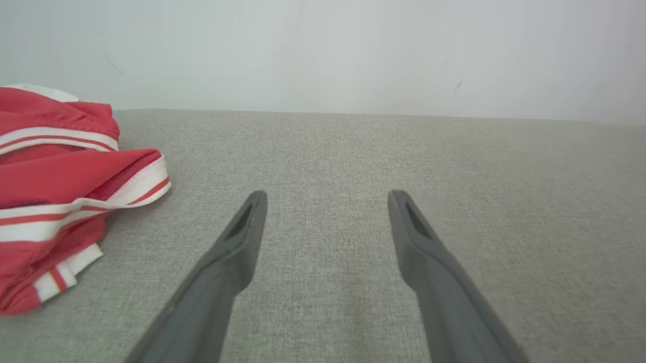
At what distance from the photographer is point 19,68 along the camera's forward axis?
482 mm

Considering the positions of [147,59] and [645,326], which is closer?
[645,326]

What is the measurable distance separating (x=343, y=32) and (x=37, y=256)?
0.469 m

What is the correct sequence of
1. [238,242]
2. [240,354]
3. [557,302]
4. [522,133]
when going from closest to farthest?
[238,242] < [240,354] < [557,302] < [522,133]

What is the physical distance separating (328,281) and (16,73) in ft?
2.170

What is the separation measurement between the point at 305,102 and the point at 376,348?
0.457 metres

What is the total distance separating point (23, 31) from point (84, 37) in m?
0.099

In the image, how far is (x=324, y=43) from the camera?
1.591ft

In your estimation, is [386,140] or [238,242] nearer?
[238,242]

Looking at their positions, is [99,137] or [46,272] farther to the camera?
[99,137]

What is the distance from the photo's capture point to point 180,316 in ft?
0.203

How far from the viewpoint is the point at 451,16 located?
467mm

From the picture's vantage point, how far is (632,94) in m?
0.537

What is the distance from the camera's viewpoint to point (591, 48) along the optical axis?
495 millimetres

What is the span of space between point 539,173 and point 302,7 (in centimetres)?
39.6

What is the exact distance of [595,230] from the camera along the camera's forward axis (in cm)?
20.1

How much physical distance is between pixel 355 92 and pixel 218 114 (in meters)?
0.257

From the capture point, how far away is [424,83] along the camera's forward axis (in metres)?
0.523

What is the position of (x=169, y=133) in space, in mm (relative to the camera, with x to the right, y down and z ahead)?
(-161, -51, 313)

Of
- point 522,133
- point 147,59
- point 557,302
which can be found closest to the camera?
point 557,302

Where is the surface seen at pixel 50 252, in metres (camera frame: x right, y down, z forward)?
(-0.146, 0.038, 0.153)

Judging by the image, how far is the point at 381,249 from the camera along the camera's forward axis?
18.2 cm

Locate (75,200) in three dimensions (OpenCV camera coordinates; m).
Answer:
(-0.131, 0.010, 0.154)
